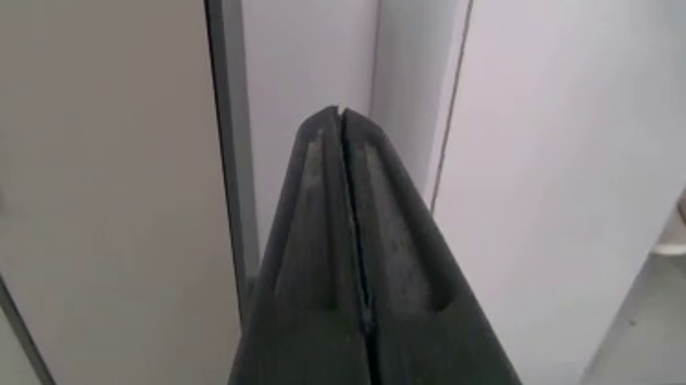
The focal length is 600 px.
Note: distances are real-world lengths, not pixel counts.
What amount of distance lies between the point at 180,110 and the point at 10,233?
8.43 inches

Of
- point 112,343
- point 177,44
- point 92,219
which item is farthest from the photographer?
point 112,343

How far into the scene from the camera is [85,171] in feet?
1.59

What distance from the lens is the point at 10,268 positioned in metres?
0.55

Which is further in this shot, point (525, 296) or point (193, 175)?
point (525, 296)

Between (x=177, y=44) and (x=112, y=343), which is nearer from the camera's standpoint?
(x=177, y=44)

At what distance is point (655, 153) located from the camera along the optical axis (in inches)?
20.92

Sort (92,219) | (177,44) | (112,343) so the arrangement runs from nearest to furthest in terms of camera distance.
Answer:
(177,44), (92,219), (112,343)

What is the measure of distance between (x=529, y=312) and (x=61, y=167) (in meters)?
0.50

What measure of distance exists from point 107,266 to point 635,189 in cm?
49.6

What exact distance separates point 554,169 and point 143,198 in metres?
0.36

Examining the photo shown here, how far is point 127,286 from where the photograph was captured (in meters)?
0.59

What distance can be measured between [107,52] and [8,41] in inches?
2.77

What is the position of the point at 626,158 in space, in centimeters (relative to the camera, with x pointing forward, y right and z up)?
(53.3, 24.3, 3.0)

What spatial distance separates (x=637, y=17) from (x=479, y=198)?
0.19 m

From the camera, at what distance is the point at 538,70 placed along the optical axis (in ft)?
1.51

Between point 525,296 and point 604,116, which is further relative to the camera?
point 525,296

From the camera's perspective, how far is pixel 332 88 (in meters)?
0.76

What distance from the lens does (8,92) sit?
0.43 m

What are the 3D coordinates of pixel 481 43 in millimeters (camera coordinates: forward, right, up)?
(439, 101, 110)

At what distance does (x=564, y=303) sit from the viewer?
26.33 inches

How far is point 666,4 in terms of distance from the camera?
0.44m

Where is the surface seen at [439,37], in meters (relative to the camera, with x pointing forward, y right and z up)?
(0.464, 0.074, 0.121)
